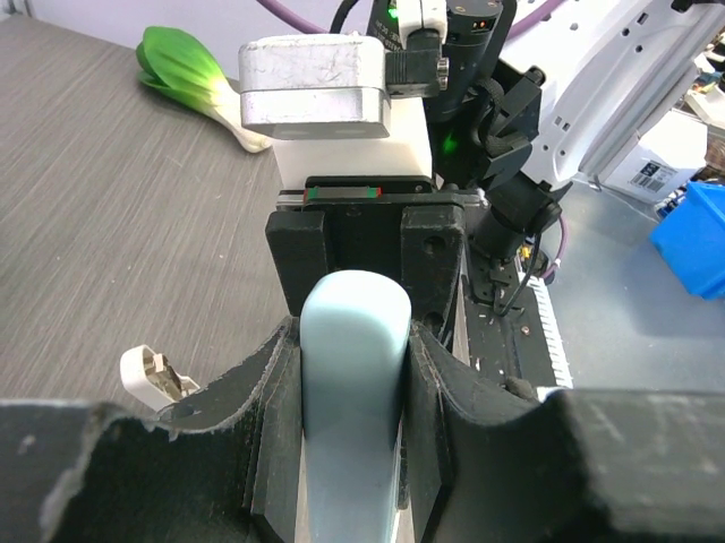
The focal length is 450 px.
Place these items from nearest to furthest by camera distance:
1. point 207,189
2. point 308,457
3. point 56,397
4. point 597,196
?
point 308,457 < point 56,397 < point 207,189 < point 597,196

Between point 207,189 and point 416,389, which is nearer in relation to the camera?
point 416,389

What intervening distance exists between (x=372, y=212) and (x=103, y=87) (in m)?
0.619

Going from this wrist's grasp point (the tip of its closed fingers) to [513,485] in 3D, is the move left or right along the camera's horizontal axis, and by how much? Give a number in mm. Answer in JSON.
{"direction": "right", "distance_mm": 21}

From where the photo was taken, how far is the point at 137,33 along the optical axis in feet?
2.343

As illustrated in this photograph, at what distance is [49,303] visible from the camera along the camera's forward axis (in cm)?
39.7

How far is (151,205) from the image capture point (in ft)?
1.649

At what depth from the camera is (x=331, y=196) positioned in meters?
0.169

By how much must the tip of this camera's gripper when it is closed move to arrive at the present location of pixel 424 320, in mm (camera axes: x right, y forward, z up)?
(27, 25, 0)

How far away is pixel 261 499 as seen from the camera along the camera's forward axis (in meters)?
0.073

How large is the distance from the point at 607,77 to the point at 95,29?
0.761m

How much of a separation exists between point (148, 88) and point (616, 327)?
73.5cm

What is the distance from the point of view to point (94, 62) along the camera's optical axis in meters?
0.639

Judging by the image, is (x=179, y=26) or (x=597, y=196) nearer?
(x=179, y=26)

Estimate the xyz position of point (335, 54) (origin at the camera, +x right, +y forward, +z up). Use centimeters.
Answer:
(-0.8, 12.0, 6.0)

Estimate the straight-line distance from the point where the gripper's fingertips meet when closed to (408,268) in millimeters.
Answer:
32

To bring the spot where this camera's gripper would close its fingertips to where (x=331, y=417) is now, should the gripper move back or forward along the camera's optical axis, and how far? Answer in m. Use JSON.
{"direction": "back", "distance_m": 0.028}

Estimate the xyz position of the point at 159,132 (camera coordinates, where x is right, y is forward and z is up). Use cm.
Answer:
(-27.0, 58.4, 18.7)

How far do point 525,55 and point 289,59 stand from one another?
20.8 centimetres

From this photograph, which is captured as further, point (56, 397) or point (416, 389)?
point (56, 397)

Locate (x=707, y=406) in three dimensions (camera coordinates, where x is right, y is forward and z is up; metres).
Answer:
(0.027, 0.035, -0.011)

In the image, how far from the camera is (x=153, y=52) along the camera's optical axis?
23.44 inches

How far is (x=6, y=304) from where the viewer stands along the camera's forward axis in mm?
386

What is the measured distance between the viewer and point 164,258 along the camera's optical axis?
462 millimetres

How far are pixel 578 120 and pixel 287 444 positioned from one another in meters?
0.445

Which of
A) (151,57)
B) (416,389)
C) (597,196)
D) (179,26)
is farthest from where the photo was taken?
(597,196)

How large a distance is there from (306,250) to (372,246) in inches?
1.10
